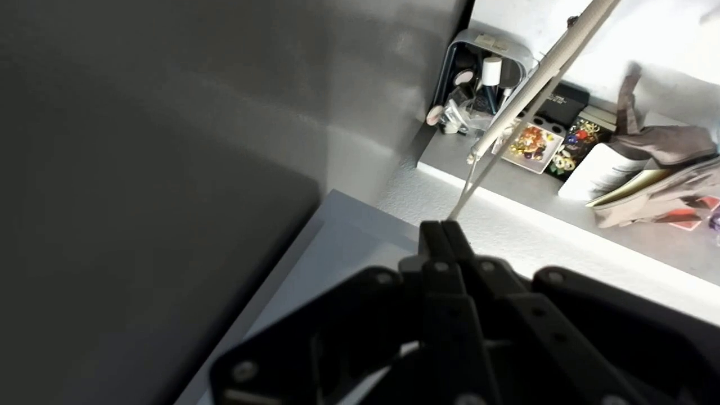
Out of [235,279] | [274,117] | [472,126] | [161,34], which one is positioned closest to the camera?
[161,34]

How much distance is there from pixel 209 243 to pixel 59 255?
0.372 feet

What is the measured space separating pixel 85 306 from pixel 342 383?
175 mm

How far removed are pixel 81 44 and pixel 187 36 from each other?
52 mm

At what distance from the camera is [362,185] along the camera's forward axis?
625 millimetres

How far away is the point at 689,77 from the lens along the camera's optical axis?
63.7 centimetres

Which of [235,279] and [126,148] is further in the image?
[235,279]

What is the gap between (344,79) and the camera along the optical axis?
38.9 centimetres

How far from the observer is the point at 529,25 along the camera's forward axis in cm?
69.7

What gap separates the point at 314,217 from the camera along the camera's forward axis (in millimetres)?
424

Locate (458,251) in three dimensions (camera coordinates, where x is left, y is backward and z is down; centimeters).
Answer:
(-3.2, -14.0, 1.6)

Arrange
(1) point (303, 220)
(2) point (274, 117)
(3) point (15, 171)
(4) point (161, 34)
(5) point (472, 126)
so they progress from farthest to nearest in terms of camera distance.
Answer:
(5) point (472, 126) > (1) point (303, 220) > (2) point (274, 117) > (4) point (161, 34) > (3) point (15, 171)

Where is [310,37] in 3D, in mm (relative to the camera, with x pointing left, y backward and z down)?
(39, -302, -121)

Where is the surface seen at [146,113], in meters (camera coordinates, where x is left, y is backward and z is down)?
(0.104, -0.199, -0.043)

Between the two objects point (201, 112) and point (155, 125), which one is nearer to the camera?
point (155, 125)

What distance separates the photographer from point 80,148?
176mm

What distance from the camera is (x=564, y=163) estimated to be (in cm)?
80.6

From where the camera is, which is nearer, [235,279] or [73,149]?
[73,149]

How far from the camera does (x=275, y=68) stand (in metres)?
0.279

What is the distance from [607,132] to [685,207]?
16.8 centimetres

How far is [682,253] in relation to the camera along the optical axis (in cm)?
74.2

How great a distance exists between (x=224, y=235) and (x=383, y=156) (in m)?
0.398

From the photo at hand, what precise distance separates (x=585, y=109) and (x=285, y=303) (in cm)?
64.4
